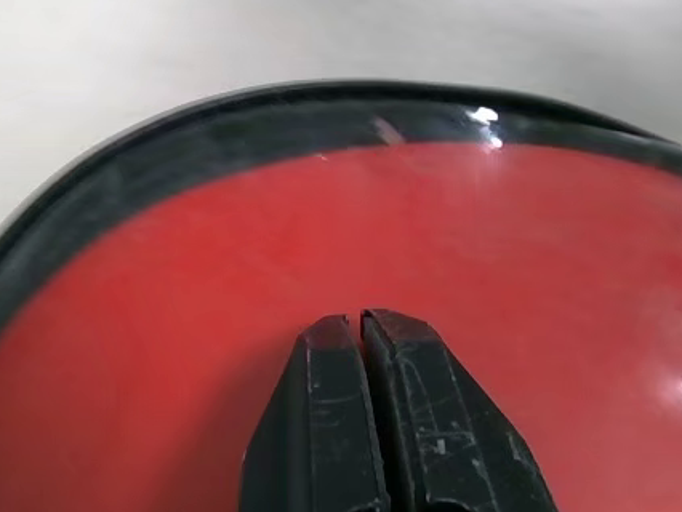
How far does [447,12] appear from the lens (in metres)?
0.220

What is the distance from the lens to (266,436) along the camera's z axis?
0.228 ft

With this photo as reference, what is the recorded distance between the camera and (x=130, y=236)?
115mm

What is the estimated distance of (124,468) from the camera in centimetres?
9.0

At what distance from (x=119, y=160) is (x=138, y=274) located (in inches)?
1.10

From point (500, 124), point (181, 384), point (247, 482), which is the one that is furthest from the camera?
point (500, 124)

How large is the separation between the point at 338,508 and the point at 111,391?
0.053 meters

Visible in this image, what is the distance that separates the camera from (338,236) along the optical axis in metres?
0.124

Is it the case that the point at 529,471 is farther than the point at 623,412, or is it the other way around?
the point at 623,412

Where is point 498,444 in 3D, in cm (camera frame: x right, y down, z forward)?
(1.7, 2.0, 6.7)

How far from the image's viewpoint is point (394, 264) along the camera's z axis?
12.2cm

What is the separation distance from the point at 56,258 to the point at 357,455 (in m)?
0.070

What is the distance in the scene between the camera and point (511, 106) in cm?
15.9

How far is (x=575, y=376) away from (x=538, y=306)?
0.015 m

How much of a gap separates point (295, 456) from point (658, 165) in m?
0.131

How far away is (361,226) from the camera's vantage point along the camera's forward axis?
127 millimetres

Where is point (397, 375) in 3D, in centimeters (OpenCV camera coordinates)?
(0.7, 1.4, 7.5)

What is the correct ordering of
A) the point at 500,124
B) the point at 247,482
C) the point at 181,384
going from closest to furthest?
1. the point at 247,482
2. the point at 181,384
3. the point at 500,124

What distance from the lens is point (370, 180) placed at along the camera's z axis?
0.446 feet

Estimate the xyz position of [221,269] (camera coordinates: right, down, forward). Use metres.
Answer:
(-0.022, 0.003, 0.114)

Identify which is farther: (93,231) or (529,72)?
(529,72)

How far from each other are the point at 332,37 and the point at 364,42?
0.011 m

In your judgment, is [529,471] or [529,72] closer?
[529,471]
